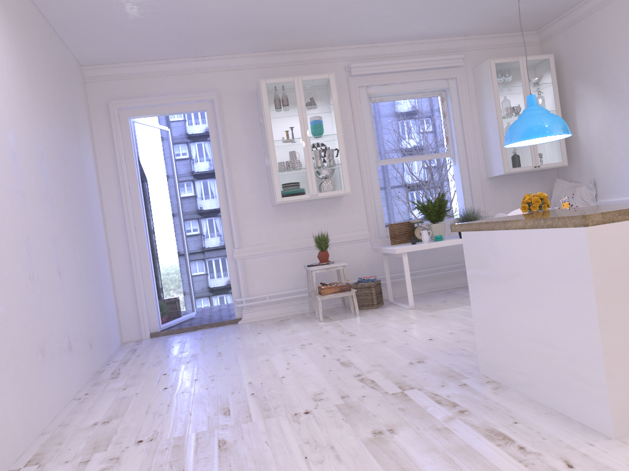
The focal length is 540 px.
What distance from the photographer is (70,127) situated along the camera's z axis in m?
4.81

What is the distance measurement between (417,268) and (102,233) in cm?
349

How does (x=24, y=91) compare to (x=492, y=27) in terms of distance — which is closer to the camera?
(x=24, y=91)

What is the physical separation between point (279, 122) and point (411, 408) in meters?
3.77

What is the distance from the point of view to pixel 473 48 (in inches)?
257

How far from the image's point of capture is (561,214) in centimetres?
231

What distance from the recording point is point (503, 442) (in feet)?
6.98

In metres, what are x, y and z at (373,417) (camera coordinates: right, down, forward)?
(0.28, 0.87, 2.58)

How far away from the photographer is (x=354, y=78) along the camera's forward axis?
6262 mm

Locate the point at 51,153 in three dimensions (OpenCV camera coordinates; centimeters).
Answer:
(-197, -61, 408)

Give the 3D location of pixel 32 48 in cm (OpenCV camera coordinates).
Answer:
(-205, -137, 397)

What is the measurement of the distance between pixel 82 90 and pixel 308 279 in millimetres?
3040

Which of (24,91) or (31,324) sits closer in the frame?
(31,324)

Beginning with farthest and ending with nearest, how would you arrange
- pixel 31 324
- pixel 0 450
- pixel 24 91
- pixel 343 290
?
pixel 343 290 > pixel 24 91 > pixel 31 324 > pixel 0 450

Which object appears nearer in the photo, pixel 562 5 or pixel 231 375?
pixel 231 375

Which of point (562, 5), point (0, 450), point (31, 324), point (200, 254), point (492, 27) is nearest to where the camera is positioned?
point (0, 450)

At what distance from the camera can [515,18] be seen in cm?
605

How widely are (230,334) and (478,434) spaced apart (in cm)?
348

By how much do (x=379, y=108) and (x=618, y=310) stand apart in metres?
4.81

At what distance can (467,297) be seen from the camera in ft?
18.4

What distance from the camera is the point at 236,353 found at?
4446 millimetres

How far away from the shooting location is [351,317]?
536 cm

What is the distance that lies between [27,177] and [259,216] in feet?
9.48
